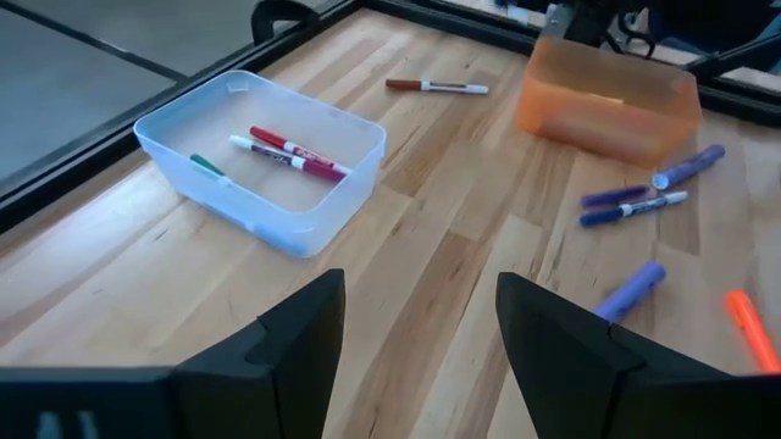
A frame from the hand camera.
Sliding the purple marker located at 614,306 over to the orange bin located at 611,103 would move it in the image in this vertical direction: up.
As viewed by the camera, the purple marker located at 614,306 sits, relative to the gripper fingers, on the right.
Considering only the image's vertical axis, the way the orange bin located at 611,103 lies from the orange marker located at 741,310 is up.
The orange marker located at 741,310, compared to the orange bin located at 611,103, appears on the right side in the image.
